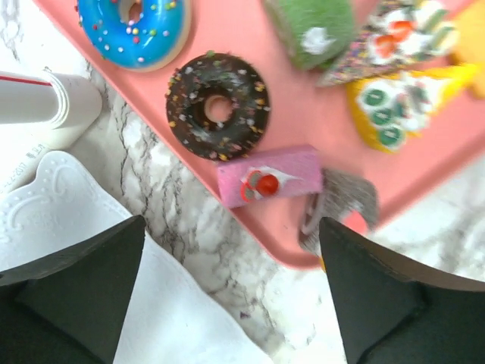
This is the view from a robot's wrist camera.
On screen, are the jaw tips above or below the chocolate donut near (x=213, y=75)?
Below.
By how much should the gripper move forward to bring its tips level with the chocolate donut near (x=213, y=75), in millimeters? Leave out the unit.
80
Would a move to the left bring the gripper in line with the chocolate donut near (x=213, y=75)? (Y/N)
Y.
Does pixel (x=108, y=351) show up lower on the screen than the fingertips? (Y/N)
Y.
